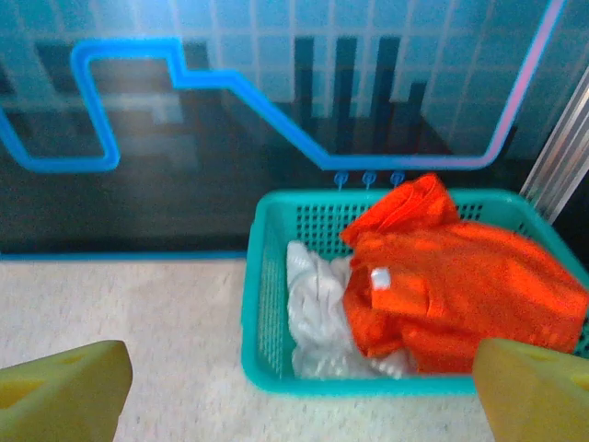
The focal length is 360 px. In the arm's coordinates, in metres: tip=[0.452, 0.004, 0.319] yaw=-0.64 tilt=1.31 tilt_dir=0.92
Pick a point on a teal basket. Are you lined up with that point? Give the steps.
Teal basket: pixel (259, 305)
Where the gripper would land if lowered vertically: below the picture
Error right in the picture ≈ -0.036 m
Error up in the picture ≈ 0.166 m
Picture right, in the arm's axes = (cos(yaw), sin(yaw)) = (cos(-0.64), sin(-0.64)) = (0.802, -0.597)
Picture up, in the arm's axes = (-sin(yaw), cos(yaw)) = (0.597, 0.802)
Move = error right · picture right + error up · picture up = -0.036 · (0.802, -0.597) + 0.166 · (0.597, 0.802) = (0.070, 0.155) m
New position = tip + move = (0.452, 0.004) + (0.070, 0.155) = (0.522, 0.159) m
Length of the move = √(0.070² + 0.155²) = 0.170 m
Lined up (within 0.02 m)? 0.170 ≥ 0.02, so no
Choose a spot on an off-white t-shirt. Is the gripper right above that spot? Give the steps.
Off-white t-shirt: pixel (317, 308)
Where the gripper would land if lowered vertically: below the picture
Error right in the picture ≈ 0.025 m
Error up in the picture ≈ 0.216 m
Picture right, in the arm's axes = (cos(yaw), sin(yaw)) = (cos(-0.64), sin(-0.64)) = (0.802, -0.597)
Picture up, in the arm's axes = (-sin(yaw), cos(yaw)) = (0.597, 0.802)
Move = error right · picture right + error up · picture up = 0.025 · (0.802, -0.597) + 0.216 · (0.597, 0.802) = (0.149, 0.158) m
New position = tip + move = (0.452, 0.004) + (0.149, 0.158) = (0.601, 0.162) m
Length of the move = √(0.149² + 0.158²) = 0.217 m
Lined up (within 0.02 m)? 0.217 ≥ 0.02, so no
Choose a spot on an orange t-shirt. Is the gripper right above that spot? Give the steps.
Orange t-shirt: pixel (460, 286)
Where the gripper would land if lowered vertically: below the picture
Error right in the picture ≈ 0.166 m
Error up in the picture ≈ 0.185 m
Picture right, in the arm's axes = (cos(yaw), sin(yaw)) = (cos(-0.64), sin(-0.64)) = (0.802, -0.597)
Picture up, in the arm's axes = (-sin(yaw), cos(yaw)) = (0.597, 0.802)
Move = error right · picture right + error up · picture up = 0.166 · (0.802, -0.597) + 0.185 · (0.597, 0.802) = (0.244, 0.049) m
New position = tip + move = (0.452, 0.004) + (0.244, 0.049) = (0.696, 0.053) m
Length of the move = √(0.244² + 0.049²) = 0.249 m
Lined up (within 0.02 m)? 0.249 ≥ 0.02, so no
